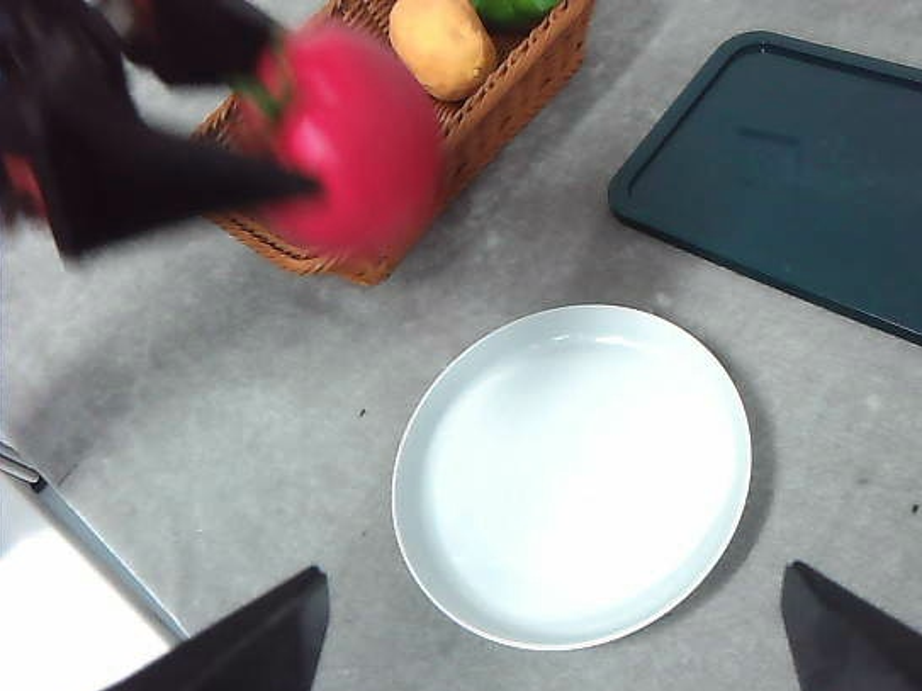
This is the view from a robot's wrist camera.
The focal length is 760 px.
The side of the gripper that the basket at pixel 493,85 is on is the left.
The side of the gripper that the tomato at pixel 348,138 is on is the left.
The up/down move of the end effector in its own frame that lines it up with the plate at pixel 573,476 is 10.4 centimetres down.
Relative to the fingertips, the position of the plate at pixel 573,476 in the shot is higher.
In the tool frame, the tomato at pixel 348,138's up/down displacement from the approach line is 6.3 centimetres up.
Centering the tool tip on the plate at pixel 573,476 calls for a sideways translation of 0.9 centimetres right.
